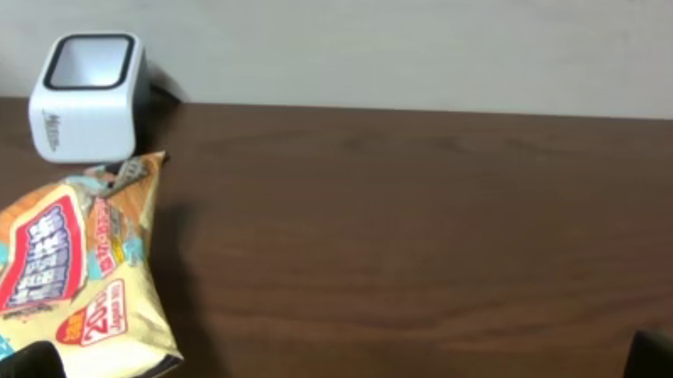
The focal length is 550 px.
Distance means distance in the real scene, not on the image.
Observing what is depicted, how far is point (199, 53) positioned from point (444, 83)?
26.5 centimetres

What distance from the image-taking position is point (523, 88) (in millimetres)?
594

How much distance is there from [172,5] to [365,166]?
0.262m

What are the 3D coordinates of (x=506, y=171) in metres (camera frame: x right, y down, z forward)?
(0.154, -0.016, 0.493)

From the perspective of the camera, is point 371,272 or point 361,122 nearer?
point 371,272

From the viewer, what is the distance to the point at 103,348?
0.762ft

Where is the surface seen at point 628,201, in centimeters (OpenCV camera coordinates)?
(24.4, 1.1, 45.4)

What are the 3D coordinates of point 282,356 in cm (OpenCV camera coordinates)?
(-3.0, 9.4, 30.6)

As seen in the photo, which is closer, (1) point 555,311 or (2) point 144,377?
(2) point 144,377

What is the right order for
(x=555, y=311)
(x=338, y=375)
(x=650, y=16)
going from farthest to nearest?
(x=650, y=16), (x=555, y=311), (x=338, y=375)

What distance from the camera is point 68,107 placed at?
46.0 cm

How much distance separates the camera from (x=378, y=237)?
0.405 metres

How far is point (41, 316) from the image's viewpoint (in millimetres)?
257

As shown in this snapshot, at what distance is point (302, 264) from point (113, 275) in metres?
0.137

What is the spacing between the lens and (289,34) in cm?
57.1

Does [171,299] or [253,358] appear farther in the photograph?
[171,299]

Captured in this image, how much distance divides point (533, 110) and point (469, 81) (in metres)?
0.082

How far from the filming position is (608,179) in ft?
1.590

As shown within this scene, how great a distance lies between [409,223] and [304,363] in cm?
15.5

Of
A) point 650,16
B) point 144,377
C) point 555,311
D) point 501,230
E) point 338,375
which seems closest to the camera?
point 144,377

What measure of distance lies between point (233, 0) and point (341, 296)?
34.8cm

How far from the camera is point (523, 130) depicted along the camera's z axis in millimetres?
569

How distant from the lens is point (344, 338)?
1.046 feet
